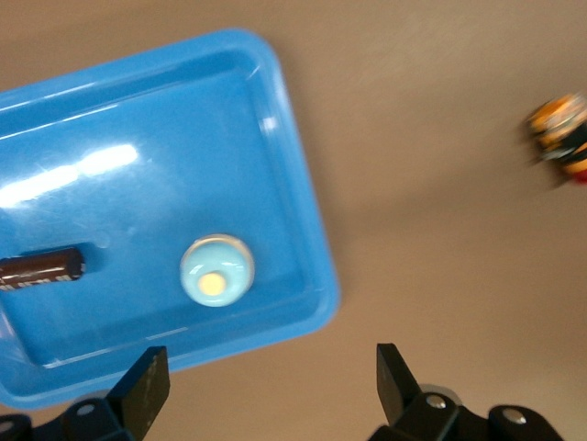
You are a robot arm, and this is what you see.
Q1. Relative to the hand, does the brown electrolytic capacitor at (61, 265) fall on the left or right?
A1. left

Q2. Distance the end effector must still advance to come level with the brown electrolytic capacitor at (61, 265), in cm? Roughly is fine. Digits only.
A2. 13

